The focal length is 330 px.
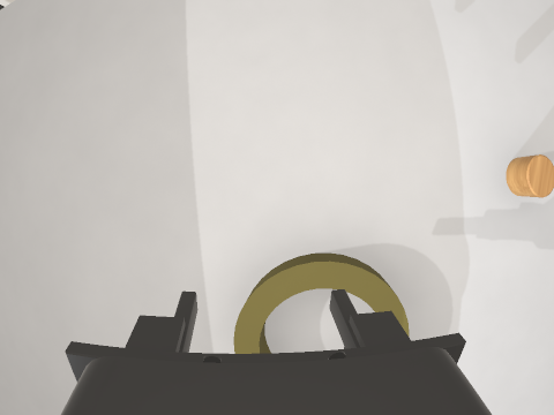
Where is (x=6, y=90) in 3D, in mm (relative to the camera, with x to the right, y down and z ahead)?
(-254, -113, 225)

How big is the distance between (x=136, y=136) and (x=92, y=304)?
13.7 cm

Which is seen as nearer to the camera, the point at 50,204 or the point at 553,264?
the point at 553,264

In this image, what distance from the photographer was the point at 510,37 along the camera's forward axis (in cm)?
18.1

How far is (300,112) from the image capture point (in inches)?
7.94

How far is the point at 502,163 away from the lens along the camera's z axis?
0.19 meters

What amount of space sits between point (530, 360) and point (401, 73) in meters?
0.24

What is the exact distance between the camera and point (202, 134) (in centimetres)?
20.9

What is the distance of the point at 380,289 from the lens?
0.18m

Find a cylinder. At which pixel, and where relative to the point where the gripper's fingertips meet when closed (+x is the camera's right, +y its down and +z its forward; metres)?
[531, 176], offset (0.162, -0.057, 0.029)

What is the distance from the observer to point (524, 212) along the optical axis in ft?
0.62

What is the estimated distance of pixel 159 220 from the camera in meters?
0.22

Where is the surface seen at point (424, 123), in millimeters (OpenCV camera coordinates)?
(95, -53, 194)

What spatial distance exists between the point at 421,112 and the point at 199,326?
20.8cm

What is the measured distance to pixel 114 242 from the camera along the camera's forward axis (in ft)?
0.72

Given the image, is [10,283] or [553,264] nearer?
[553,264]

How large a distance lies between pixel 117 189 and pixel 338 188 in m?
0.15

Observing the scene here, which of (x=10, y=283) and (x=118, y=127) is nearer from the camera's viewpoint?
(x=118, y=127)
